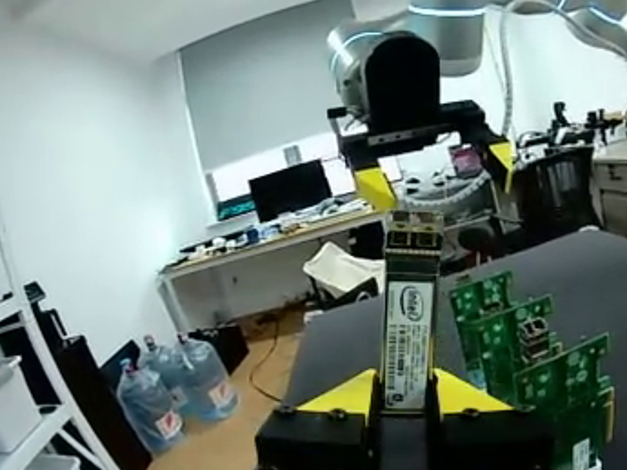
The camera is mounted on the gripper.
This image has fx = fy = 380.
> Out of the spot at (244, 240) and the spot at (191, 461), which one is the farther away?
spot at (244, 240)
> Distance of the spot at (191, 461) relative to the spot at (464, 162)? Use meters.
2.64
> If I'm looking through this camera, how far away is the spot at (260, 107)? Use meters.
3.25
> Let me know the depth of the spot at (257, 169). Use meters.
3.43
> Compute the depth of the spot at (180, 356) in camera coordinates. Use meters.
1.90
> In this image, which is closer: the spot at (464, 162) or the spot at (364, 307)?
spot at (364, 307)
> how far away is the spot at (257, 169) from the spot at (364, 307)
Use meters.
2.83
